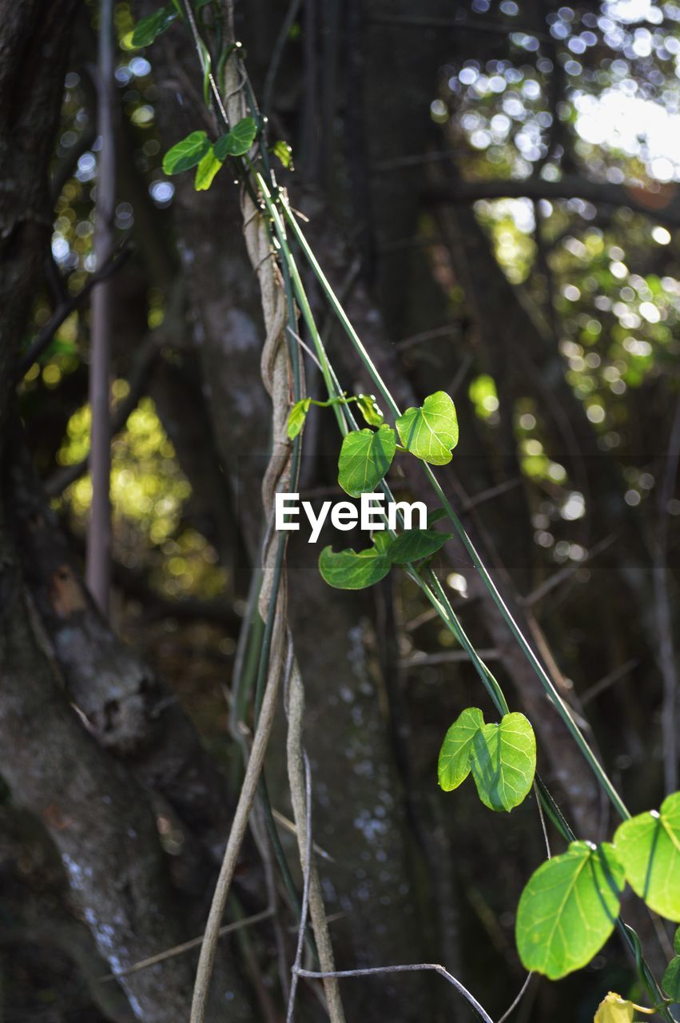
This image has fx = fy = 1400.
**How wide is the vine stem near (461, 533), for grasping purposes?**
about 0.3 cm

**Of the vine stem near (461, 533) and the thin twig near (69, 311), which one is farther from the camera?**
the thin twig

